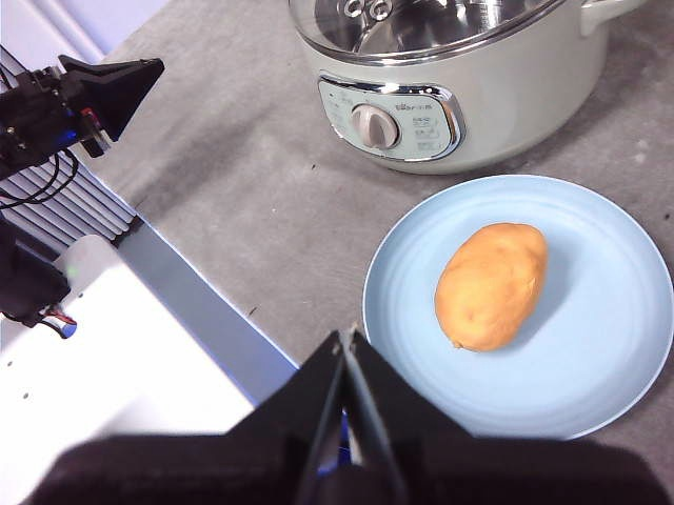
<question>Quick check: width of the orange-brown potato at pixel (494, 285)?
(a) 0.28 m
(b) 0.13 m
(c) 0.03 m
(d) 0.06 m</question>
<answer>d</answer>
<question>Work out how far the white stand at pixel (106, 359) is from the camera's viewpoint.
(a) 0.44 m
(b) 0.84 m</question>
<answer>a</answer>
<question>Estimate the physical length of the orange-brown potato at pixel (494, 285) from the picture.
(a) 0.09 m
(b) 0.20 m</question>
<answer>a</answer>
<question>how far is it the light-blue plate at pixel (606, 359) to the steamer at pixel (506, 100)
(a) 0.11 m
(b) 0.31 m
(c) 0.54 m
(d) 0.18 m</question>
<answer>d</answer>
